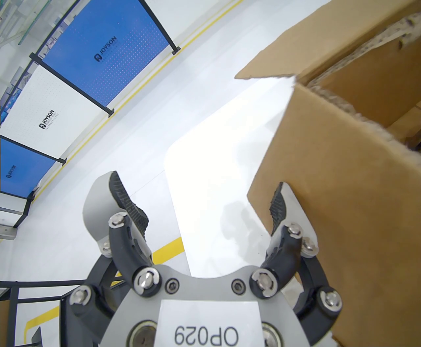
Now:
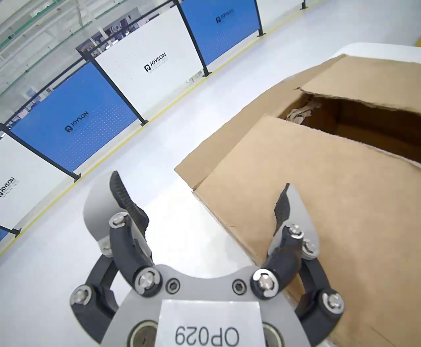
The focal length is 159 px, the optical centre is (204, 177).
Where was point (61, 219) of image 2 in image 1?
[100, 151]
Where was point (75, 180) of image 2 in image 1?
[109, 115]
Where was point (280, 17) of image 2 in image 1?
out of view
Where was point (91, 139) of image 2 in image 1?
[121, 71]
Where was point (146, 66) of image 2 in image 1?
out of view
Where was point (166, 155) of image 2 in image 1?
[200, 91]
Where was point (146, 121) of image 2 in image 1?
[178, 49]
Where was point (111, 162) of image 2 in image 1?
[143, 97]
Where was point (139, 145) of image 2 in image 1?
[171, 78]
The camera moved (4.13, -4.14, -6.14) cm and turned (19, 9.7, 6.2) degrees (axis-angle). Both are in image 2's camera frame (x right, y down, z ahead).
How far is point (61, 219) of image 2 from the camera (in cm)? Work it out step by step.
Same point in image 1: (100, 151)
Lens distortion: too large to triangulate
Depth by eye ≈ 197.1 cm
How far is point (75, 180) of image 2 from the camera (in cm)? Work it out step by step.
Same point in image 1: (109, 115)
Lens distortion: too large to triangulate
Depth by eye ≈ 246.4 cm
